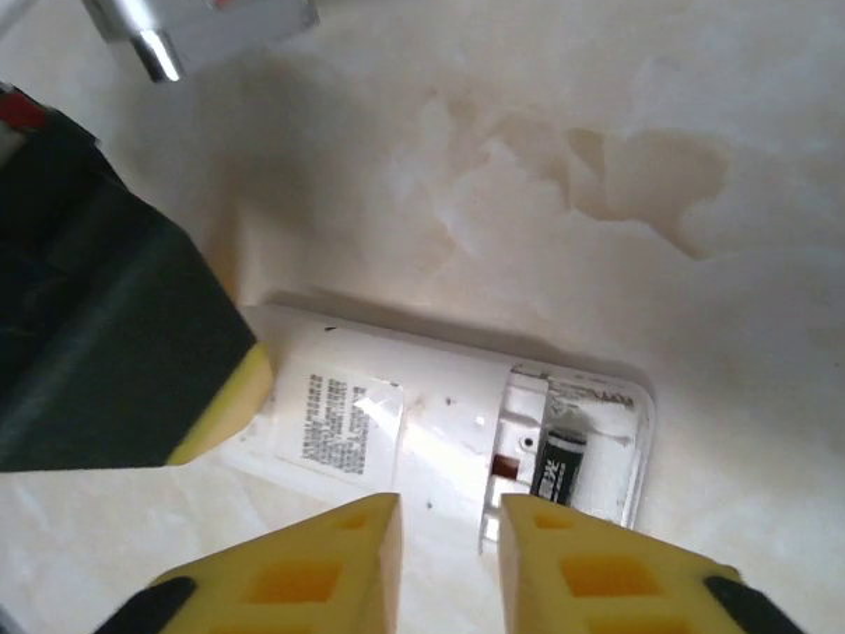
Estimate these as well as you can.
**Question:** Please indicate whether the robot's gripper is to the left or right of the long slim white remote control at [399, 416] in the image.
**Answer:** right

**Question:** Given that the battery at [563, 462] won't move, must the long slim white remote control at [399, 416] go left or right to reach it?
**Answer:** right

